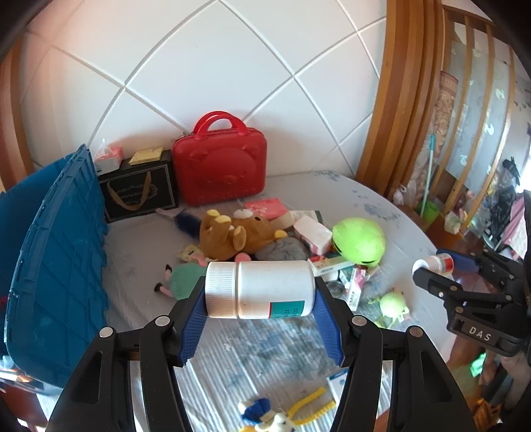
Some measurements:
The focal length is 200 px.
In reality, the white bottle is 3.1 cm wide.
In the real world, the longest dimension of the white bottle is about 5.7 cm.
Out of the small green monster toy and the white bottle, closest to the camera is the white bottle.
